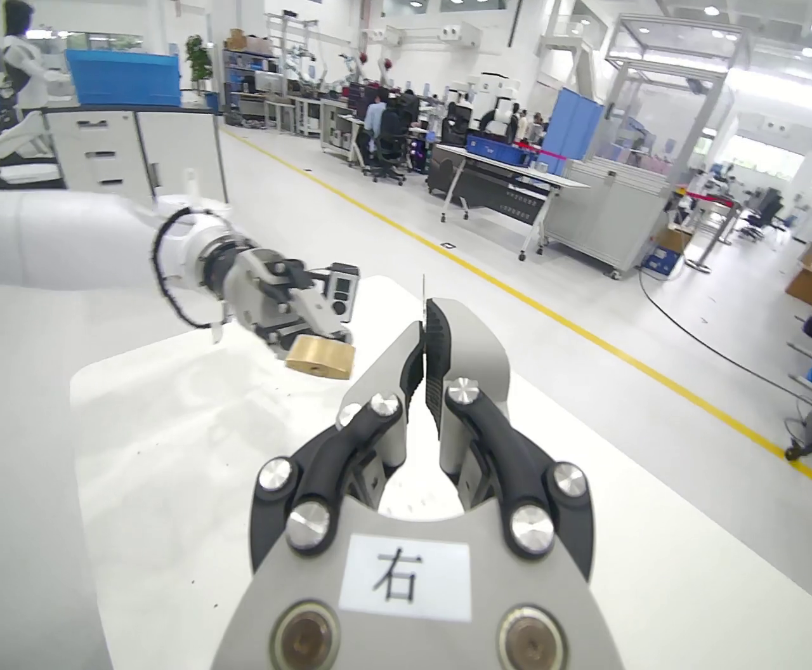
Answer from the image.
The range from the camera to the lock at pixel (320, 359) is 8.1 inches.
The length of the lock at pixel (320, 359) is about 1.8 inches.
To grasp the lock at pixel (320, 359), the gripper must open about 1.1 inches.
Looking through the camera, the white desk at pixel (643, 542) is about 13.3 inches away.
